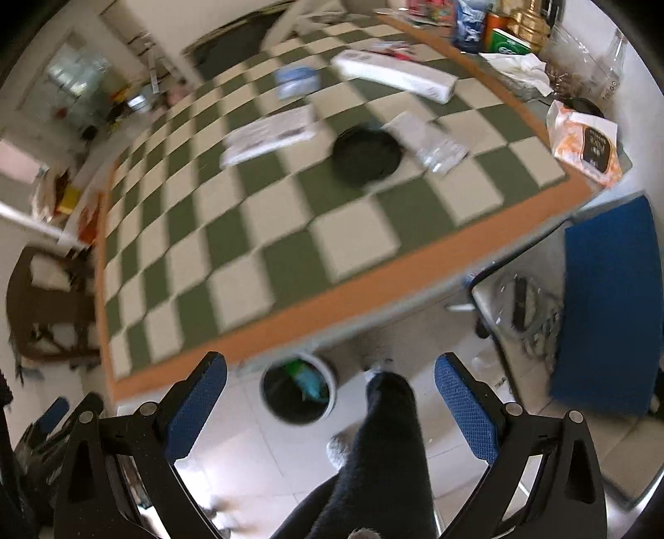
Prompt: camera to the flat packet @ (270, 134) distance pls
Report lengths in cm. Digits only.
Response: 34.0

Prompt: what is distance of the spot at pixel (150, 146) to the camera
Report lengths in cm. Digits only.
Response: 44.5

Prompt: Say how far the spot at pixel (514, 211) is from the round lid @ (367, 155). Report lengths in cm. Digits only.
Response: 20.1

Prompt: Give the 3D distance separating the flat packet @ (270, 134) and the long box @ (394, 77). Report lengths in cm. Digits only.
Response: 22.8

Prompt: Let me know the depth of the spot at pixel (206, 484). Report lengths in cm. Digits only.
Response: 93.1

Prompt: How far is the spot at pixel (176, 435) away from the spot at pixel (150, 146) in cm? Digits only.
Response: 67.4

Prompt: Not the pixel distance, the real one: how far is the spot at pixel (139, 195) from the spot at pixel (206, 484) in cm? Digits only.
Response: 140.5

